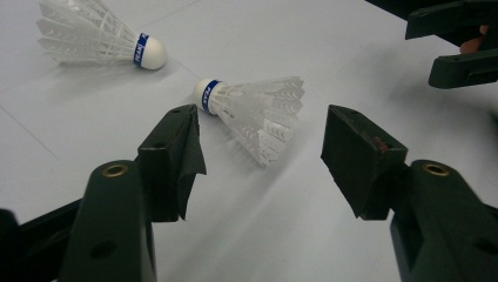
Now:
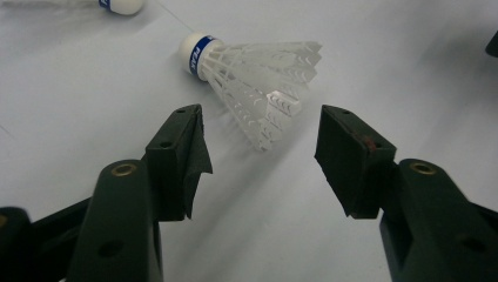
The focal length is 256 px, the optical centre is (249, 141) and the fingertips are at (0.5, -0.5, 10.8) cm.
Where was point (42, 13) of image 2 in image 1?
[88, 70]
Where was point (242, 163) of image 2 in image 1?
[246, 179]
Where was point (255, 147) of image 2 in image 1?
[256, 163]
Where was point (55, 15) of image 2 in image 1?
[97, 71]
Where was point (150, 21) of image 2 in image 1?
[170, 74]
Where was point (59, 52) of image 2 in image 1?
[98, 96]
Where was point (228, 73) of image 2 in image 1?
[233, 105]
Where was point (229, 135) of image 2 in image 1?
[233, 156]
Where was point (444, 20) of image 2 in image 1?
[403, 70]
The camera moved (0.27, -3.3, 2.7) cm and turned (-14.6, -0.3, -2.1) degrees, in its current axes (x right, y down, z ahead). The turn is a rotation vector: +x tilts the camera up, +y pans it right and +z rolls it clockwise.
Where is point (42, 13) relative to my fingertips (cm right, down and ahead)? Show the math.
Match in image 1: (88, 70)
Lens distortion: small
Without the rotation = (88, 70) rotated by (14.6, 0.3, 2.1) degrees = (75, -14)
Parallax in x = 75 - 42 = 33 px
Pixels from centre = 75 - 249 = -174 px
Depth = (focal length * move right - pixels from centre * move ahead) / parallax = (256 * 0.27 - (-174) * 2.7) / 33 = (69.12 - (-469.8)) / 33 = 538.92 / 33 = 16.3 cm
Right of the camera = (x - centre x) * depth / focal length = (42 - 249) * 16.3 / 256 = -13.2 cm
Down from the camera = (y - centre y) * depth / focal length = (13 - 141) * 16.3 / 256 = -8.2 cm
Offset = (right, down, depth) - fingertips = (-13.2, -8.2, 16.3) - (0.5, -0.5, 10.8) = (-13.7, -7.7, 5.5) cm
Between the fingers? no
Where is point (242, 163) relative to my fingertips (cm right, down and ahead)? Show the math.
Match in image 1: (246, 179)
Lens distortion: small
Without the rotation = (246, 179) rotated by (14.6, 0.3, 2.1) degrees = (247, 113)
Parallax in y = 113 - 163 = -50 px
Pixels from centre = 113 - 141 = -28 px
Depth = (focal length * move down - pixels from centre * move ahead) / parallax = (256 * (-3.3) - (-28) * 2.7) / (-50) = (-844.8 - (-75.6)) / (-50) = -769.2 / (-50) = 15.4 cm
Right of the camera = (x - centre x) * depth / focal length = (242 - 249) * 15.4 / 256 = -0.4 cm
Down from the camera = (y - centre y) * depth / focal length = (163 - 141) * 15.4 / 256 = 1.3 cm
Offset = (right, down, depth) - fingertips = (-0.4, 1.3, 15.4) - (0.5, -0.5, 10.8) = (-0.9, 1.8, 4.6) cm
Between the fingers? no
